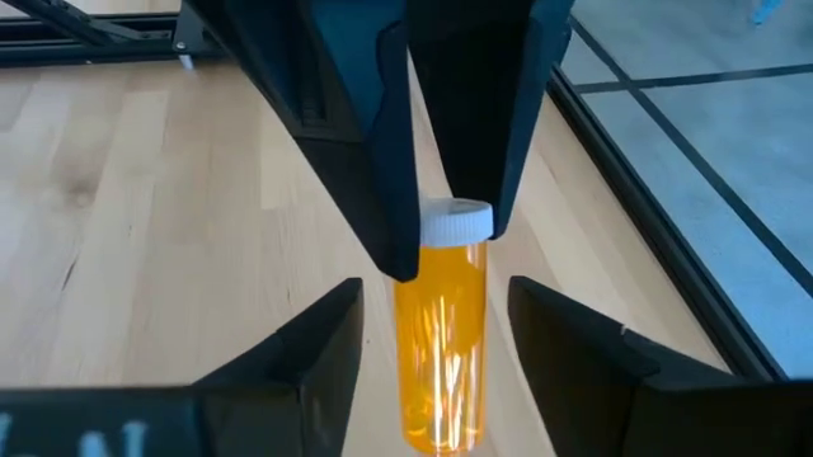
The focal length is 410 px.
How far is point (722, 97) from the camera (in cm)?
196.1
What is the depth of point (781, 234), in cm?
147.2
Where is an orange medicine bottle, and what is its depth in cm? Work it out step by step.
Location: (441, 333)
Edge pixels: (396, 324), (484, 328)
Apparent span = sqrt((484 - 396)^2 + (328 - 324)^2) = 88 px
Real span ≈ 2.1 cm
Distance from the camera = focal length * real span / apparent span = 410 * 2.1 / 88 = 9.8 cm
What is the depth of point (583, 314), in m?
0.081
